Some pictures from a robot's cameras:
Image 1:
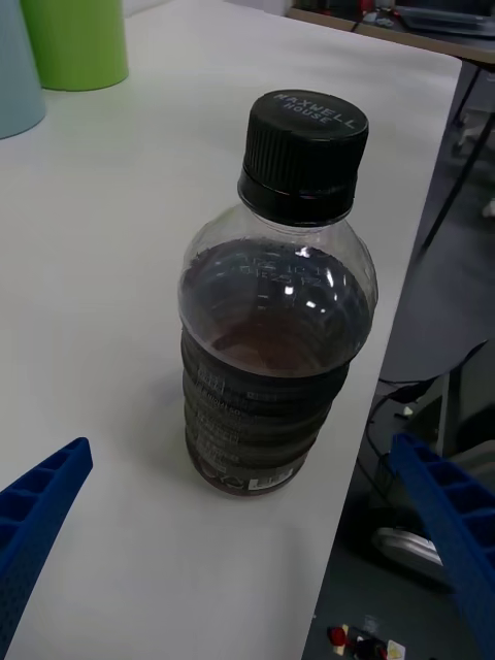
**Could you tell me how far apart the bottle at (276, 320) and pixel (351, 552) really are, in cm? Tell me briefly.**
Measured in 3D, the distance from the bottle at (276, 320) to pixel (351, 552) is 87.0 centimetres.

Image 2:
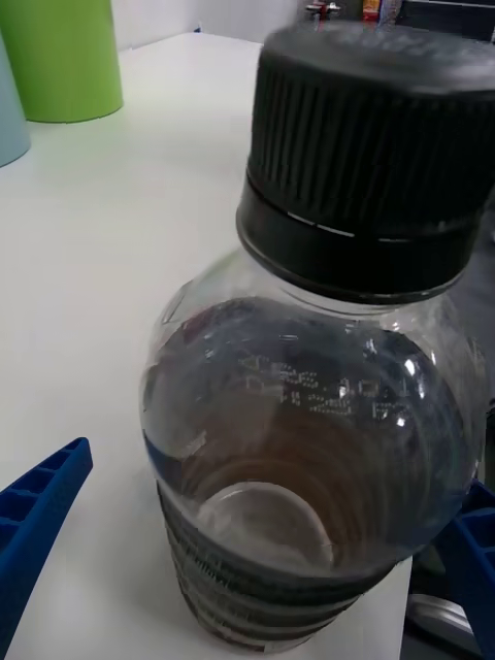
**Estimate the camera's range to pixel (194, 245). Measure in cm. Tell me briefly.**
The range from the camera to pixel (194, 245) is 32.3 centimetres.

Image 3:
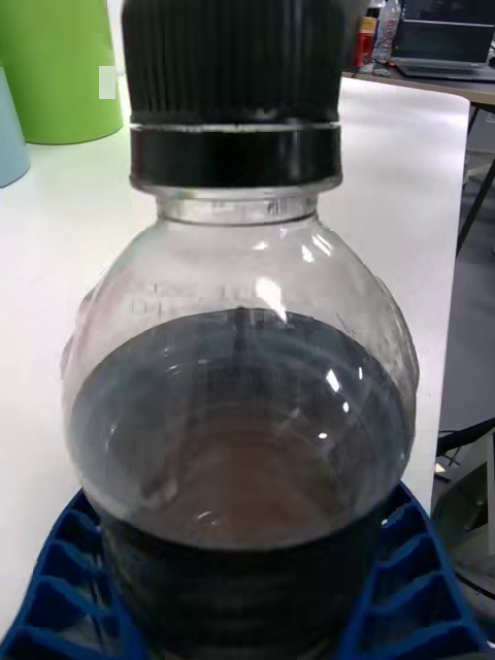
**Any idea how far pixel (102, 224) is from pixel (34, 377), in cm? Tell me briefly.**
In the real scene, pixel (102, 224) and pixel (34, 377) are separated by 17.8 centimetres, point to point.

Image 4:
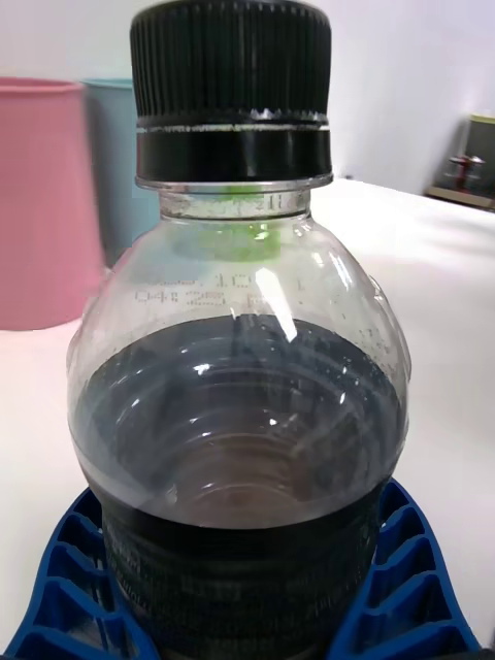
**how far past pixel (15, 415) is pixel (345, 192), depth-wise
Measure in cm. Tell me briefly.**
Compared with pixel (15, 415), pixel (345, 192) is farther from the lens by 60.3 centimetres.

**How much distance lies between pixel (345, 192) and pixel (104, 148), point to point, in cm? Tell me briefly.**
Measured point to point, pixel (345, 192) and pixel (104, 148) are 62.8 centimetres apart.

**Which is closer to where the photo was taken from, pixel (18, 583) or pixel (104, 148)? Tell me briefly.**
Looking at pixel (18, 583) and pixel (104, 148), what sits nearer the lens is pixel (18, 583).

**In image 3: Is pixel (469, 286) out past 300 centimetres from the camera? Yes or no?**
No

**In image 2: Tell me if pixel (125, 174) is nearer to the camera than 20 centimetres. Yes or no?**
No

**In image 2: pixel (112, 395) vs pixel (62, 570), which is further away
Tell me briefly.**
Measured from the camera, the farther of pixel (112, 395) and pixel (62, 570) is pixel (112, 395).

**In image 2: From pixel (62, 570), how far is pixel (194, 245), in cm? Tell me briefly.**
In the real scene, pixel (62, 570) and pixel (194, 245) are separated by 23.3 centimetres, point to point.

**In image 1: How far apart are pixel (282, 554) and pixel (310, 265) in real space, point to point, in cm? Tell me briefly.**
The estimated distance from pixel (310, 265) to pixel (282, 554) is 15.2 centimetres.

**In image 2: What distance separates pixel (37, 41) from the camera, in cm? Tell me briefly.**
Pixel (37, 41) lies at roughly 42.5 centimetres from the camera.

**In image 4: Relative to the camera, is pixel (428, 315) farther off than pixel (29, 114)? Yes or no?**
Yes

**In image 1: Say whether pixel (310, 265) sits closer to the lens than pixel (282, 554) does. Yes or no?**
Yes

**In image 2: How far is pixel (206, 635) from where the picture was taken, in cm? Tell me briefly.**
Seen from the camera, pixel (206, 635) lies at a depth of 15.0 centimetres.

